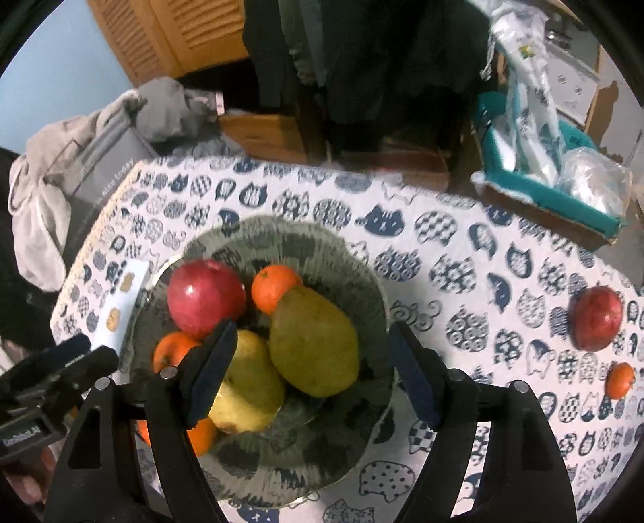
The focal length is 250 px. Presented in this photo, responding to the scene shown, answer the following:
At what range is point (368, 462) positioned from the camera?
5.21 inches

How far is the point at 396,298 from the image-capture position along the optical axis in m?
0.195

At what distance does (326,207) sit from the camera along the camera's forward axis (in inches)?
10.12

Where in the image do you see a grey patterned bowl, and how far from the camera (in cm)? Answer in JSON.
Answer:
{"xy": [342, 257], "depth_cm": 22.9}

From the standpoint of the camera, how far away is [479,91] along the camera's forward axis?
309 mm

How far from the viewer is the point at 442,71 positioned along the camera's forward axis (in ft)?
0.999

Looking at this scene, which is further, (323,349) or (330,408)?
(330,408)

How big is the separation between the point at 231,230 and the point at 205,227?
45 millimetres

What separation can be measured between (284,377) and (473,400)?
125 millimetres

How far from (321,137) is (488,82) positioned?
0.530 meters

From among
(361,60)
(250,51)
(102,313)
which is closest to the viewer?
(102,313)

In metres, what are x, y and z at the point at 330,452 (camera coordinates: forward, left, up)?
(0.149, -0.015, -0.148)

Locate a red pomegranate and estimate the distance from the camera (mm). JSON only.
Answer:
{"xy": [206, 297], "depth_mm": 178}

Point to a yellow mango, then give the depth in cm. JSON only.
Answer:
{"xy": [253, 386], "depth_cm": 14.4}

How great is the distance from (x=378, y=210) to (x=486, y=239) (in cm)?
11.1

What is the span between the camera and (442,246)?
19.8 centimetres

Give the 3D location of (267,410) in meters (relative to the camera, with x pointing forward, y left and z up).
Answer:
(0.142, 0.029, -0.100)

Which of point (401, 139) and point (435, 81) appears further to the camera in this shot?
point (401, 139)

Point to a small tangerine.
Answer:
(620, 380)

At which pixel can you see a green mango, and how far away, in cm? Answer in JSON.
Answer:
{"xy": [314, 342], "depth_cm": 14.3}

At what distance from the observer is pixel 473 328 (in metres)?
0.157

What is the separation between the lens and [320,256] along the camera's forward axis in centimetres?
23.9
